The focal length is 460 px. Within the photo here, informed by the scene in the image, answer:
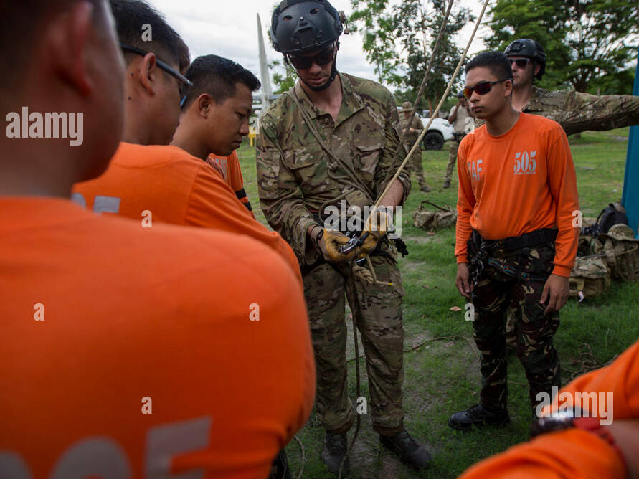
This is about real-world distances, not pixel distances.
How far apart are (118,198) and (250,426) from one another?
1115mm

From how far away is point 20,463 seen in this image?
677 mm

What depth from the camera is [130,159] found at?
5.60 feet

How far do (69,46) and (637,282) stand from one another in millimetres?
6499

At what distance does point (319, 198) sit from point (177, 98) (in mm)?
1393

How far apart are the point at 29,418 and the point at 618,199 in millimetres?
10850

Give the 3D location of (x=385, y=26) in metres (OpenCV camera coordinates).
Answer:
(3.91, -12.32, 27.09)

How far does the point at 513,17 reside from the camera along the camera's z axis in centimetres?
2512

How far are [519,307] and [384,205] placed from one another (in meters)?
1.20

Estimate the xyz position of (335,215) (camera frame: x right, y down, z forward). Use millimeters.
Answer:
(124, -170, 3366)

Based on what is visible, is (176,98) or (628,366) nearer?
(628,366)

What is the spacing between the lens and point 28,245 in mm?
681

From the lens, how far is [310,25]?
3090mm

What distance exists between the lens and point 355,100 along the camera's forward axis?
3412 millimetres

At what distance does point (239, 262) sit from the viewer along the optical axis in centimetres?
81

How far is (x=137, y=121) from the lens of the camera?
211cm

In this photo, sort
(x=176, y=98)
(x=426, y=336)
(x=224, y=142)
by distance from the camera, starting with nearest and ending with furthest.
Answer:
(x=176, y=98)
(x=224, y=142)
(x=426, y=336)

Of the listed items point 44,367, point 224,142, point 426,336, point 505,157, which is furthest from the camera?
point 426,336

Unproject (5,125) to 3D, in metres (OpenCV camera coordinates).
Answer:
(-0.48, -0.17, 0.76)

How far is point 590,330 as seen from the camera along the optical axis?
453 cm

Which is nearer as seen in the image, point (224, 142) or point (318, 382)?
point (224, 142)

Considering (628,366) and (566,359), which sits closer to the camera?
(628,366)

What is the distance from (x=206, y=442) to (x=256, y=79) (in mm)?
2556
